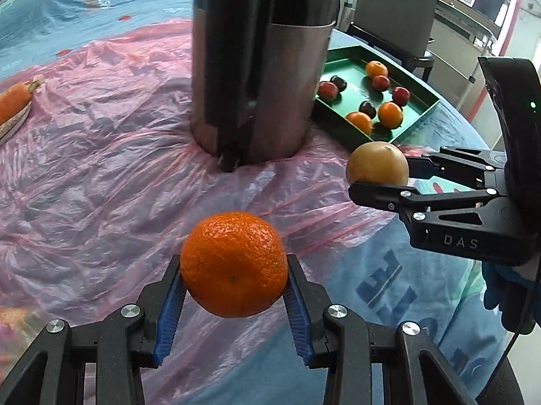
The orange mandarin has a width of 43 mm.
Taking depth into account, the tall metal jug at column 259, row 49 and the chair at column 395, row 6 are 1194 mm apart.
